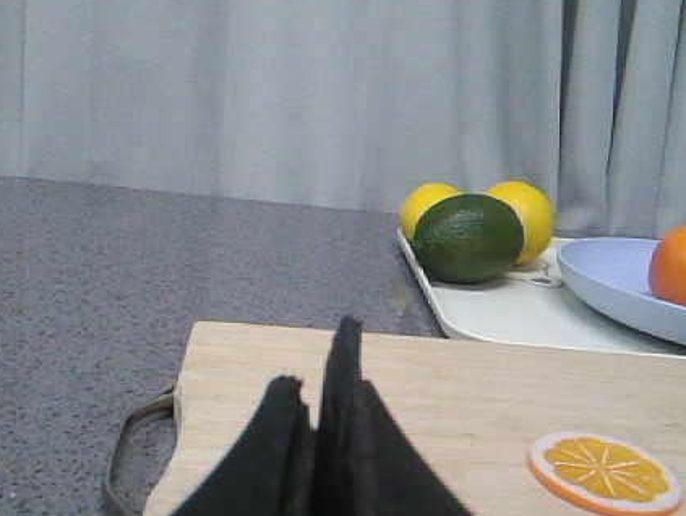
From where the picture was taken, point [605, 49] is about 76.7 cm away.
Depth comparison of point [17, 305] and point [234, 138]: the farther is point [234, 138].
The estimated distance from point [234, 138] to point [17, 305] is 34.7 cm.
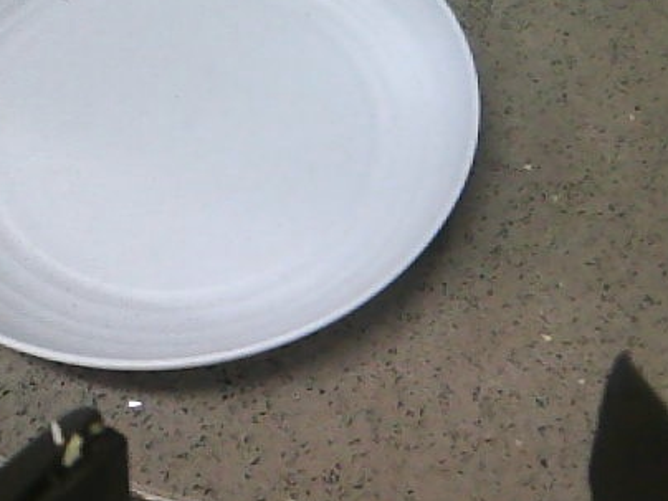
From where the picture was taken, point [551, 232] is about 31.0 cm away.
Depth comparison of point [161, 9] and point [591, 271]: the farther is point [161, 9].
The estimated distance from point [85, 70] to point [161, 9] is 4.5 cm.
